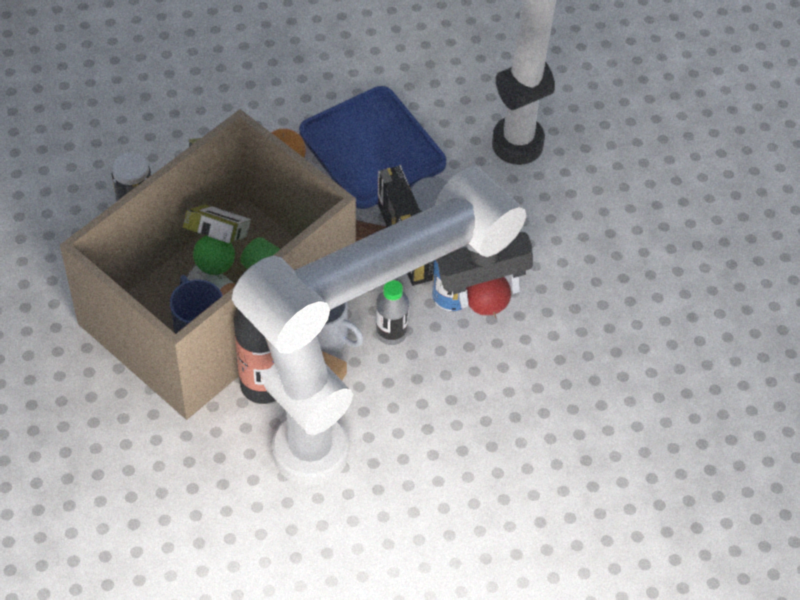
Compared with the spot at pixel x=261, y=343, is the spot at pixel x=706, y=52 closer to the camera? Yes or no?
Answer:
No
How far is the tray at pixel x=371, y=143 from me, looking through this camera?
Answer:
Roughly 3.12 metres
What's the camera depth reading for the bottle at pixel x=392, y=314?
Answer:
Roughly 2.81 metres
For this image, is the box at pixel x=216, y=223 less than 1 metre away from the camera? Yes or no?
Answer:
No
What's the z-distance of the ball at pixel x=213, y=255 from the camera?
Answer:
Roughly 2.84 metres
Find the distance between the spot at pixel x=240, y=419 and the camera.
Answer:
Roughly 2.80 metres
